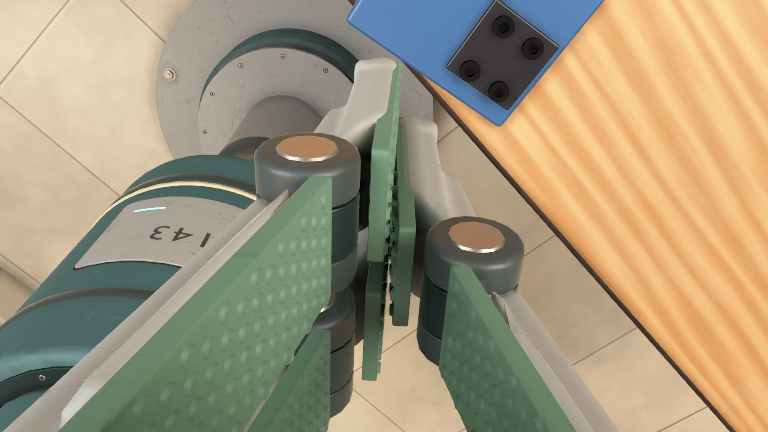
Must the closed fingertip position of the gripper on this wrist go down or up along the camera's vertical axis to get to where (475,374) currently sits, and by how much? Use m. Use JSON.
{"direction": "down", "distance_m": 0.036}

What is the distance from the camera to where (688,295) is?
1.906 ft

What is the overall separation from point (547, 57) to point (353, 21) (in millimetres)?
149

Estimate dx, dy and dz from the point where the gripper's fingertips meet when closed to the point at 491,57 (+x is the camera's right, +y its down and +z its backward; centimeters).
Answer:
(7.9, -11.1, -29.3)

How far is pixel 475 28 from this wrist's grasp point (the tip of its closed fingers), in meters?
0.319

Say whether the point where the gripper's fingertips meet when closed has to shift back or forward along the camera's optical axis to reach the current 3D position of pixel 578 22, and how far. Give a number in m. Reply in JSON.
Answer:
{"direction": "forward", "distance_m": 0.283}

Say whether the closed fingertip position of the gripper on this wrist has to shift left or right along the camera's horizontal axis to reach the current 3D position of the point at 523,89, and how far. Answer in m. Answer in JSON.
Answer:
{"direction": "right", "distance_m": 0.106}

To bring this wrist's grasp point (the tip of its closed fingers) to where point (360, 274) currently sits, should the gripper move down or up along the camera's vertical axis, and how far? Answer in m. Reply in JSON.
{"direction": "down", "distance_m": 0.023}

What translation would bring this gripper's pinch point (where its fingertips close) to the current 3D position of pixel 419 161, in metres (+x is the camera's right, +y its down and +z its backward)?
(0.007, -0.005, 0.019)

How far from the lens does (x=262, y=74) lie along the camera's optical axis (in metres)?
1.094

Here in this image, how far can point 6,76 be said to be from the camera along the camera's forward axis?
127.6cm

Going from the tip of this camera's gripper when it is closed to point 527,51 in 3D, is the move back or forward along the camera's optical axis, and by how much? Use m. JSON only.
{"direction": "forward", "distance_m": 0.286}

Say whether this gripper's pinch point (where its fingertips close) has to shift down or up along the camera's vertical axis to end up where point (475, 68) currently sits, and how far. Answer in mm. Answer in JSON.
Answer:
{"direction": "up", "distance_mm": 103}

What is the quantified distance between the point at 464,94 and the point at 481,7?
2.61 inches

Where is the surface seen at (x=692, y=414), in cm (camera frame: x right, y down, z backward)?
(82.8, 53.3, -166.4)

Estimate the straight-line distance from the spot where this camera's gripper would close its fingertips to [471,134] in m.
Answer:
0.403

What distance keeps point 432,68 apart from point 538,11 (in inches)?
3.44

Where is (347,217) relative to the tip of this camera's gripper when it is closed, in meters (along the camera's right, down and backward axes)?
(-0.009, 0.009, 0.059)

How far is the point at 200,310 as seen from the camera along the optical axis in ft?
0.242

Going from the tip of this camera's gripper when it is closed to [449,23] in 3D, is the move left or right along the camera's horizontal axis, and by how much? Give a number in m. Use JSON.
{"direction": "right", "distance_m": 0.046}
